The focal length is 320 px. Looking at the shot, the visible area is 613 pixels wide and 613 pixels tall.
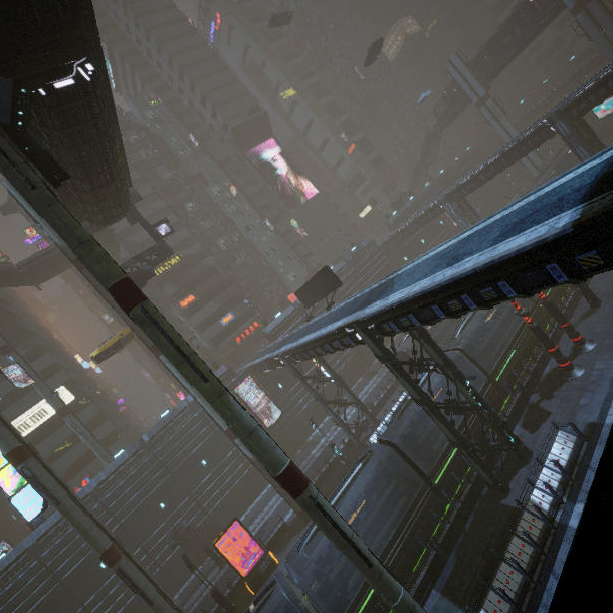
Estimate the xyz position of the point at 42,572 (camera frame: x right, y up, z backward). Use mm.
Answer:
(-23963, -24125, -28798)

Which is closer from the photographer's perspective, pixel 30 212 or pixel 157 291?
pixel 30 212

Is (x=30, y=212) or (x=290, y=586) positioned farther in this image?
(x=30, y=212)

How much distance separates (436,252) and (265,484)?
34649 millimetres

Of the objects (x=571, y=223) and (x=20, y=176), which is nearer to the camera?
(x=571, y=223)

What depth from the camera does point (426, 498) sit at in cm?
1799

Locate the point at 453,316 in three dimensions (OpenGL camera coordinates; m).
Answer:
(5.30, -0.34, -11.70)

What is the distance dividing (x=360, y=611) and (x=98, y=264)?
752 inches

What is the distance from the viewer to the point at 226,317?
50300mm

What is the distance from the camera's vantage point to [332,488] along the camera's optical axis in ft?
91.6

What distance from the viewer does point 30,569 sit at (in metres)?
28.6

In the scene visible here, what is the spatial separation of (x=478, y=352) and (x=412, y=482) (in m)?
9.99

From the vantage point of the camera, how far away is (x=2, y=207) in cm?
5123

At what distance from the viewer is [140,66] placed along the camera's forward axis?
6164 cm

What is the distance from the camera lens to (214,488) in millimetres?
35431

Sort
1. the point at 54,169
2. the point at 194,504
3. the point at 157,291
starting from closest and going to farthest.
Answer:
1. the point at 54,169
2. the point at 194,504
3. the point at 157,291

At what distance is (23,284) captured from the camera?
135 feet

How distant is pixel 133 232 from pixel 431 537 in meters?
51.7

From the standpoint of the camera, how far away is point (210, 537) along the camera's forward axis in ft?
113

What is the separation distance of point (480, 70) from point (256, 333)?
192 ft

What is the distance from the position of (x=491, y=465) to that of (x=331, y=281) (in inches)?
623

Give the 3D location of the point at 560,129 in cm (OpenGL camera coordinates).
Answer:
(2311, 1618, -2971)

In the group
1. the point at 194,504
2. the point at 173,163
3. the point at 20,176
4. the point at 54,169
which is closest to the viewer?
the point at 20,176
